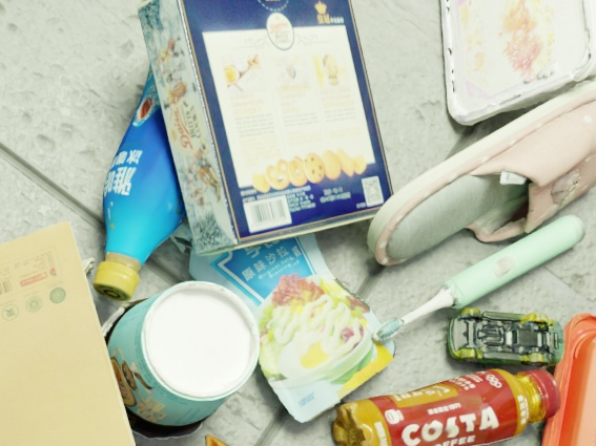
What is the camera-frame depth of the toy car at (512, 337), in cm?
77.2
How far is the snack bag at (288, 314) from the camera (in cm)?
73.9
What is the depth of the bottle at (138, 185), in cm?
71.0
